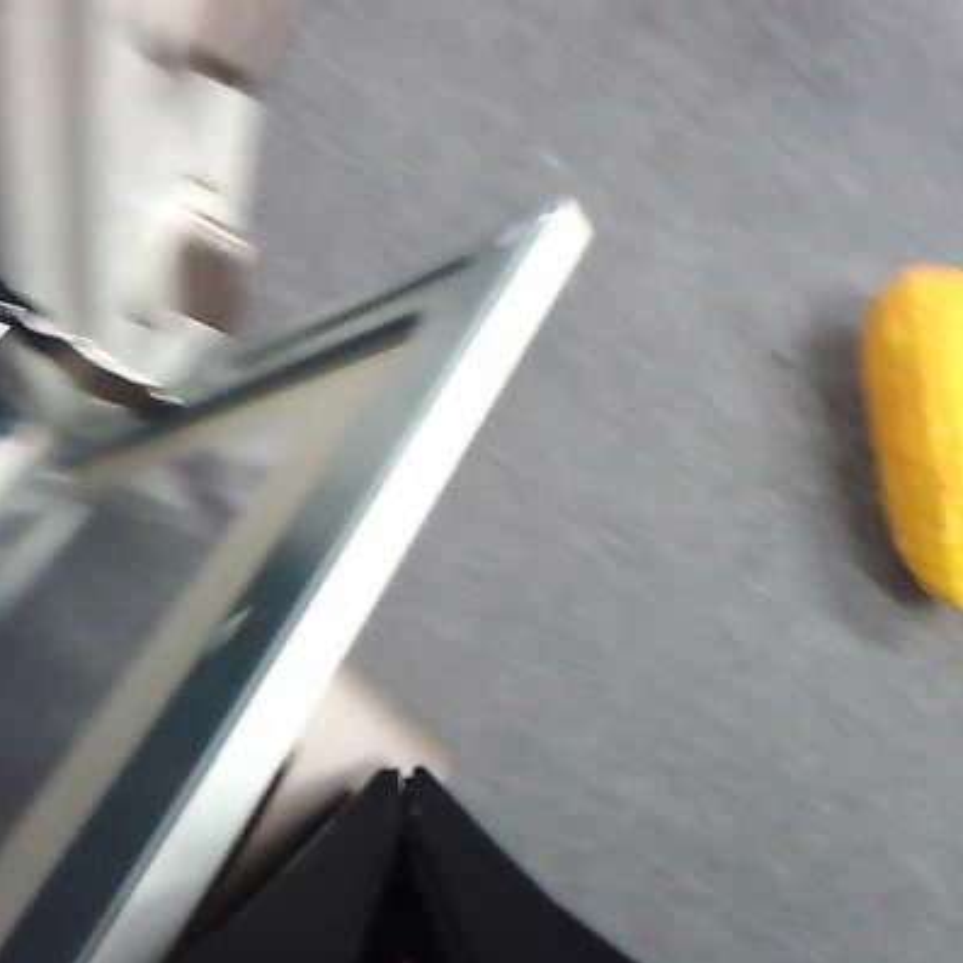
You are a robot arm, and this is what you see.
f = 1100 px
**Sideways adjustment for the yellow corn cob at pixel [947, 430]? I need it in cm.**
That's 18 cm to the right.

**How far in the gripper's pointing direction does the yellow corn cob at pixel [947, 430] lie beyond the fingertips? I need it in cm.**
The yellow corn cob at pixel [947, 430]: 25 cm.

